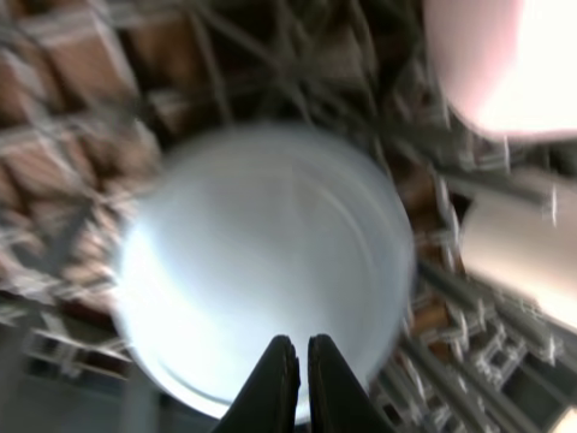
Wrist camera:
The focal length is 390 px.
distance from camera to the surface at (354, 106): 0.215 m
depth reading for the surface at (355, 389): 0.066 m
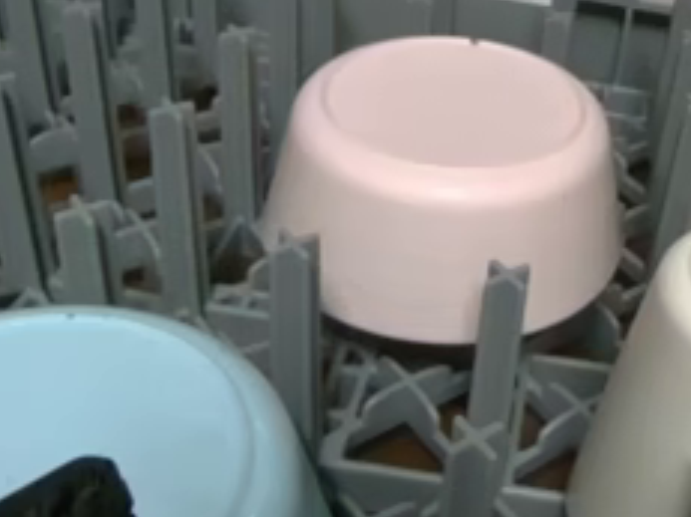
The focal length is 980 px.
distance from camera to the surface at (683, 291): 0.216 m
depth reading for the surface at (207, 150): 0.426 m
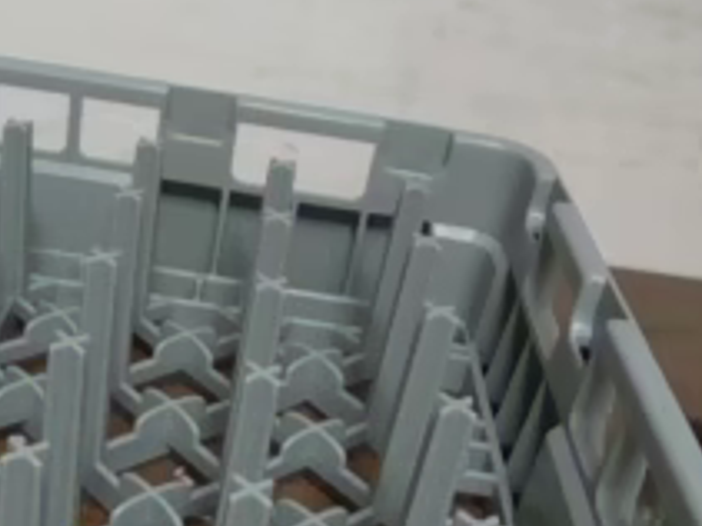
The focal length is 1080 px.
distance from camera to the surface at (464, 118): 0.610 m
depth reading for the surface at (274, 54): 0.584 m
